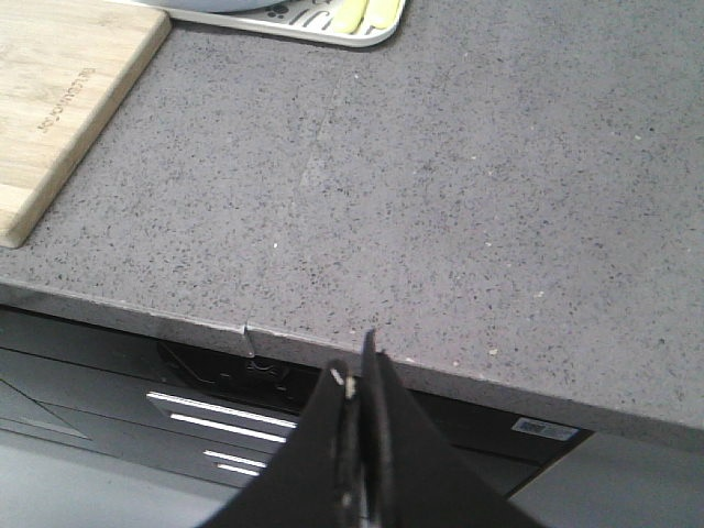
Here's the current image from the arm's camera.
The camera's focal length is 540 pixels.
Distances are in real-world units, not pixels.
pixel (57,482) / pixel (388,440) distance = 121.6 cm.
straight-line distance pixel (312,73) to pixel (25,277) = 25.1 cm.
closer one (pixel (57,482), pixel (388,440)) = Pixel (388,440).
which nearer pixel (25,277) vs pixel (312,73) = Pixel (25,277).
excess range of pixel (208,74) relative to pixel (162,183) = 6.2 cm.
